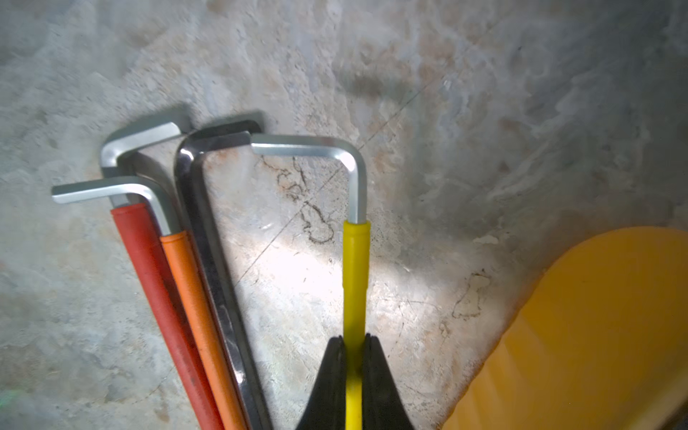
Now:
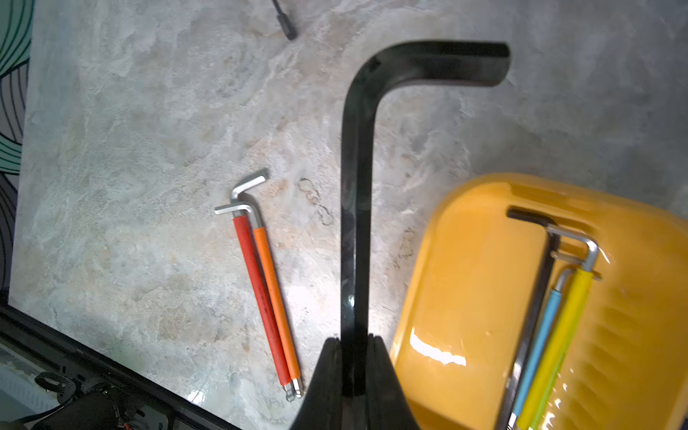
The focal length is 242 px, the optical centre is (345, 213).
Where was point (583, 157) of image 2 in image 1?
out of view
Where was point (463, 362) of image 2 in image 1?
out of view
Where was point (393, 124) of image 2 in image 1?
[498, 43]
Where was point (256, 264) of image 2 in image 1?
[171, 302]
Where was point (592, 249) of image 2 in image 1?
out of view
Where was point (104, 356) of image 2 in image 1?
out of view
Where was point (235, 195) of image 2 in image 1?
[112, 158]
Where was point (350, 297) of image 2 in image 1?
moved
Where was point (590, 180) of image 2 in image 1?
out of view
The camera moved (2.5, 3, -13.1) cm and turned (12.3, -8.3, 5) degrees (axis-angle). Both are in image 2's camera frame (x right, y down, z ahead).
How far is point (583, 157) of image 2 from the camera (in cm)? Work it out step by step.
Match in image 1: out of view, so can't triangulate
Depth: about 19.7 cm
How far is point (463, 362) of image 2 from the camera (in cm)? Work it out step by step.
Match in image 1: out of view, so can't triangulate
Depth: about 22.2 cm
